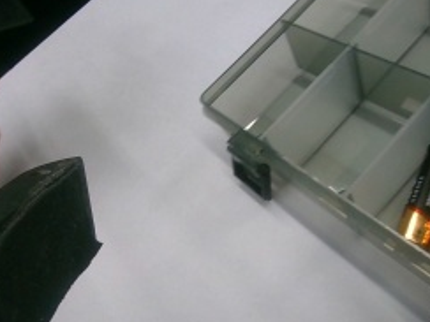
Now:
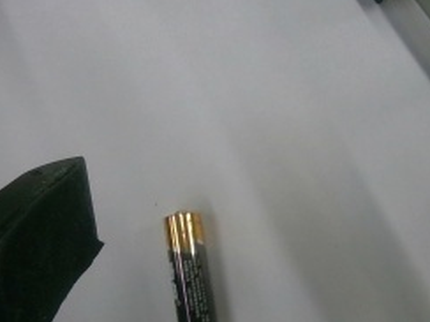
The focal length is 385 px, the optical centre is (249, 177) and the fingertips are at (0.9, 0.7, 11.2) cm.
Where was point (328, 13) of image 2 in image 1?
[237, 217]
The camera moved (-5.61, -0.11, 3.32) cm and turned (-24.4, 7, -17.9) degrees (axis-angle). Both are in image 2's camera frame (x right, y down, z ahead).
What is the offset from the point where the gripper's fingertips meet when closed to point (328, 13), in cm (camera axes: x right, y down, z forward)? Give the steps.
Match in image 1: (237, 217)
Lens distortion: small
Corrected for the turn = (237, 217) rotated by (24.4, -7, 17.9) degrees = (202, 36)
Parallax in x = 202 − 328 = -126 px
Pixels from centre = 202 − 249 = -47 px
Depth = (focal length × move right − pixels from centre × move ahead) / parallax = (385 × (-5.61) − (-47) × 3.32) / (-126) = (-2159.85 − (-156.04)) / (-126) = -2003.81 / (-126) = 15.9 cm
Right of the camera = (x − centre x) × depth / focal length = (328 − 249) × 15.9 / 385 = 3.3 cm
Down from the camera = (y − centre y) × depth / focal length = (13 − 177) × 15.9 / 385 = -6.8 cm
From the fingertips = (right, down, depth) − fingertips = (3.3, -6.8, 15.9) − (0.9, 0.7, 11.2) = (2.4, -7.5, 4.7) cm
Would closing now pinch that exact spot? no
